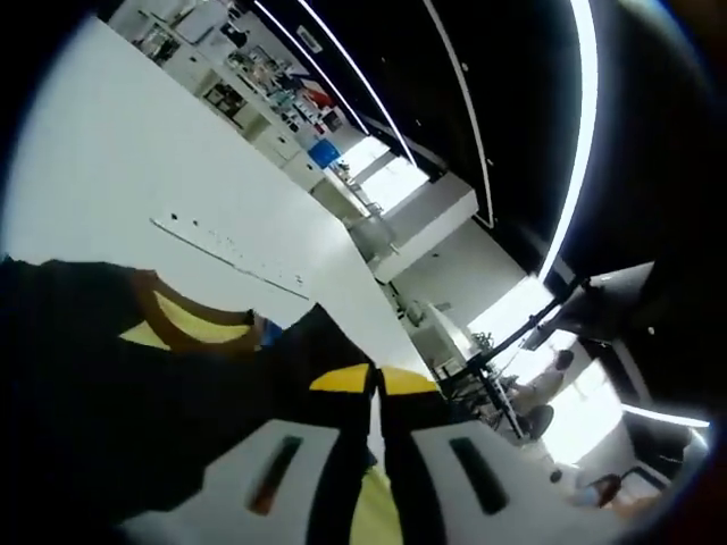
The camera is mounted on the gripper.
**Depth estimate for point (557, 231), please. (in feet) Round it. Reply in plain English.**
Approximately 8 feet.

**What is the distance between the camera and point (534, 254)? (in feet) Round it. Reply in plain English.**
Roughly 13 feet.

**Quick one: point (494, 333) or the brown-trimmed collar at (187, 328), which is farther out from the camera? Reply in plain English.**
Point (494, 333), by depth.

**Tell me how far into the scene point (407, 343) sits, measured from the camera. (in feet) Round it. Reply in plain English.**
Looks like 2 feet.

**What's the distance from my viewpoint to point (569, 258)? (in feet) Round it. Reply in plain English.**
10 feet from the camera.

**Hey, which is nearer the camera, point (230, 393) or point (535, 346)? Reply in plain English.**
Point (230, 393), by the look of it.

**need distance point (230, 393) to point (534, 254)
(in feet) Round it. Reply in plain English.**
The distance is about 16 feet.

